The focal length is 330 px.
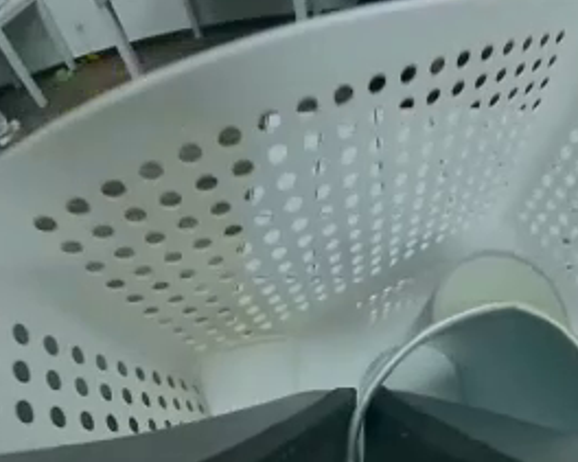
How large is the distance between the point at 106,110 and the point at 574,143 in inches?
11.05

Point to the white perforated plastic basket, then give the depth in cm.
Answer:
(314, 176), 16.1 cm

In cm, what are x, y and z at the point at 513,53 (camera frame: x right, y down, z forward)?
(11.9, -9.9, 14.2)

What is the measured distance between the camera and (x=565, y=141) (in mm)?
189

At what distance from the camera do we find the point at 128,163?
120mm

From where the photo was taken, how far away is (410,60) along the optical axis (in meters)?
0.127

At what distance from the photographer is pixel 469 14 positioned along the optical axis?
0.117 m

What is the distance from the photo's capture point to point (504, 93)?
0.163 metres

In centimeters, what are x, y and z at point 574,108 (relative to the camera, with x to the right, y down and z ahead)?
(19.6, -8.8, 17.0)

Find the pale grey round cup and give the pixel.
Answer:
(519, 362)

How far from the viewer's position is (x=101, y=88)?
7.391 ft

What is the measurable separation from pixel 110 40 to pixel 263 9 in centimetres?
129.4

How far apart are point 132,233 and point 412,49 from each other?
0.145 meters

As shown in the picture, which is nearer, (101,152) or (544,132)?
(101,152)

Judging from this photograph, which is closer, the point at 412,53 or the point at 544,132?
the point at 412,53

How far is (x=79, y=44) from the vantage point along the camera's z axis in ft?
8.032

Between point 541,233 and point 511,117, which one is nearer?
point 511,117

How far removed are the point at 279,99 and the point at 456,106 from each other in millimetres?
103

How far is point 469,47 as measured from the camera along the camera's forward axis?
0.429ft
